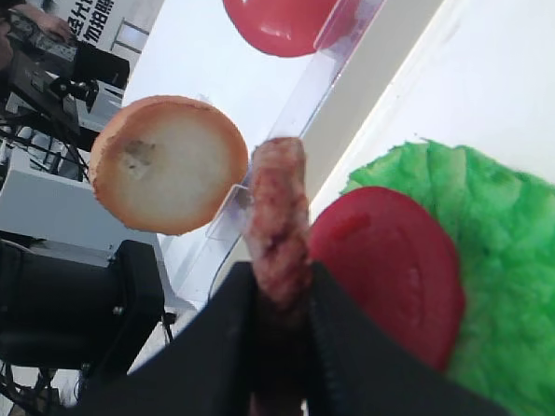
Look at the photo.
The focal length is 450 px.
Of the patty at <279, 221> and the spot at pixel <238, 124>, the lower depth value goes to the patty at <279, 221>.
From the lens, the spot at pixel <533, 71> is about 17 centimetres away.
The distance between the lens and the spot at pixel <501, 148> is 17 centimetres.
